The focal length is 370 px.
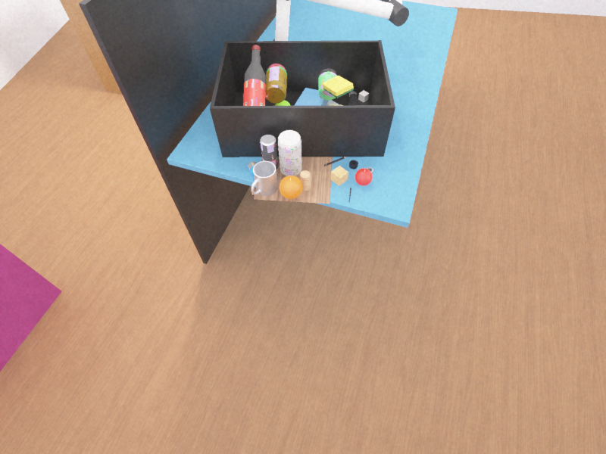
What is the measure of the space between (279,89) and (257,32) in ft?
2.542

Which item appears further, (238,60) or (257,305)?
(257,305)

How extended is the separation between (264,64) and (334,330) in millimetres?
1257

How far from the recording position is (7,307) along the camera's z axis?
1.691 meters

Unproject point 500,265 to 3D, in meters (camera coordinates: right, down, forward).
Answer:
(1.082, 0.214, 2.035)

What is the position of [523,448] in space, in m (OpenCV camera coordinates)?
(0.920, 0.926, 1.552)

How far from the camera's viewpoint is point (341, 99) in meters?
1.564

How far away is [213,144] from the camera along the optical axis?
4.671 feet

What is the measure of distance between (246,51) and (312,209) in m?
1.041

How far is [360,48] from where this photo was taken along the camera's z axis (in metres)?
1.434

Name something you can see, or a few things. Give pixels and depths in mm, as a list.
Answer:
- sponge [338,86]: 1297 mm
- cube [339,175]: 1269 mm
- jar [276,83]: 1322 mm
- mug [264,183]: 1222 mm

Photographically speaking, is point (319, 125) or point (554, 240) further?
point (554, 240)

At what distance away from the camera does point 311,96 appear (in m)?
1.458

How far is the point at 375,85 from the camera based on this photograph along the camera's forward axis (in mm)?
1479

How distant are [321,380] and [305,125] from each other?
114.8cm

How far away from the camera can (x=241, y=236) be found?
216.0 centimetres

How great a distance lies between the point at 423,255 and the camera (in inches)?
81.78

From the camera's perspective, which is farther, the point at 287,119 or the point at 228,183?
the point at 228,183
